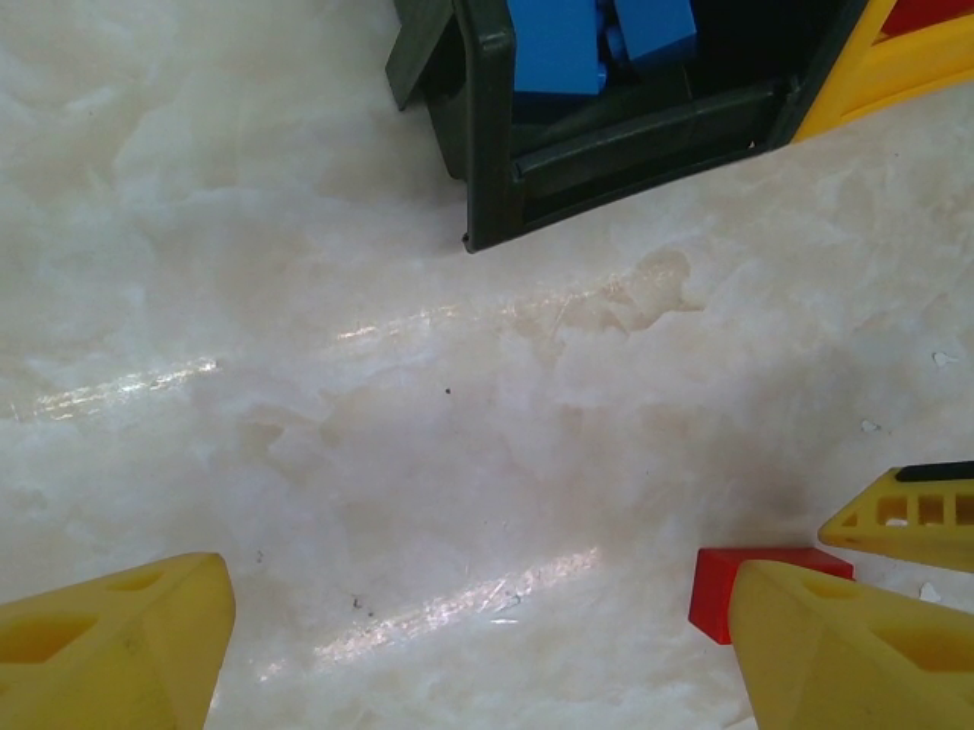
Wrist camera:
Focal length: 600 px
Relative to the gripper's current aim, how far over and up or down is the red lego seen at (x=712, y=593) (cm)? 9.2 cm to the right, then 11.1 cm down
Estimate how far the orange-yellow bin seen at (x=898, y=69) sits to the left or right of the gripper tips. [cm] 14.2 cm to the right
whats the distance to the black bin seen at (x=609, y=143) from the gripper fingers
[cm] 13.1 cm
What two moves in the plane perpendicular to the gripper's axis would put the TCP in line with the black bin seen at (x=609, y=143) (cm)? 3.6 cm to the right, then 5.5 cm up
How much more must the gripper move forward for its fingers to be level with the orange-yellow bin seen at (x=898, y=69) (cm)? 15.9 cm
